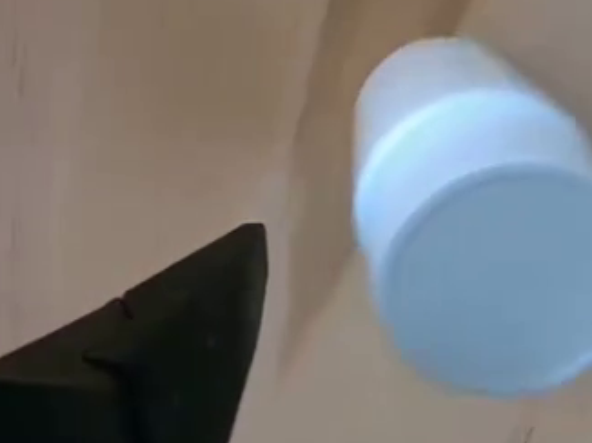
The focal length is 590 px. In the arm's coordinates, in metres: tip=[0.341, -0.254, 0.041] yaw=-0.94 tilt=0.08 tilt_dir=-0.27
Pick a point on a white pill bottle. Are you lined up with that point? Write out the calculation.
White pill bottle: pixel (498, 235)
Where the gripper would land: (431, 260)
Offset right in the image ≈ 0.004 m
Offset up in the image ≈ 0.019 m
Image right, in the arm's axes = (cos(yaw), sin(yaw)) = (cos(-0.94), sin(-0.94)) = (0.590, -0.808)
Image up, in the arm's axes = (-sin(yaw), cos(yaw)) = (0.808, 0.590)
Move = offset right * image right + offset up * image up = 0.004 * (0.590, -0.808) + 0.019 * (0.808, 0.590) = (0.018, 0.008) m
Goal = tip + move = (0.341, -0.254) + (0.018, 0.008) = (0.359, -0.246) m
Length of the move = sqrt(0.018^2 + 0.008^2) = 0.01970 m
Lined up (within 0.02 m)? 0.01970 < 0.02, so yes
